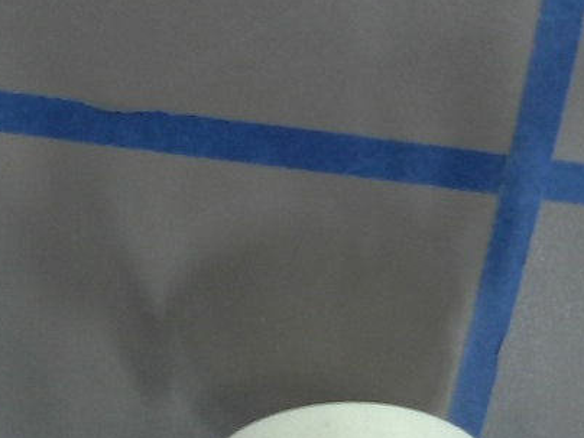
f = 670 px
Of pixel (x=515, y=2) and pixel (x=509, y=278), which is a longer way from the camera?
pixel (x=509, y=278)
Of pixel (x=5, y=13) and pixel (x=497, y=375), which is a longer way from the camera?
pixel (x=497, y=375)
how far away is pixel (x=68, y=220) from the camera in this shot
16.5 centimeters
